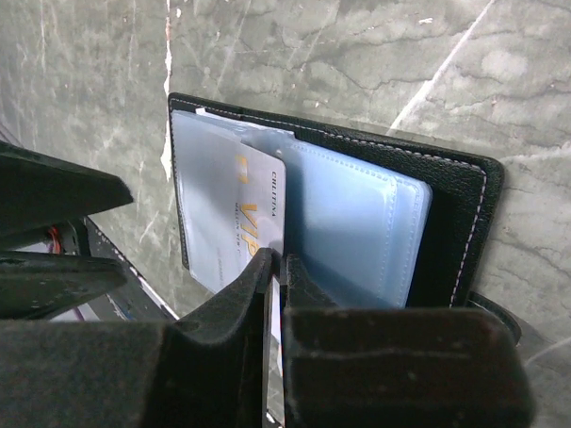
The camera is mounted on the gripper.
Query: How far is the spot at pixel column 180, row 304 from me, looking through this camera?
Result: 26.2 cm.
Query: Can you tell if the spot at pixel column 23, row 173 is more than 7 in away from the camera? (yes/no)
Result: No.
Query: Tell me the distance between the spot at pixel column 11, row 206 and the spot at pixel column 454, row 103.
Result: 15.9 cm.
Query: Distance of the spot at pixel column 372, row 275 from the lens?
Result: 12.0 cm.
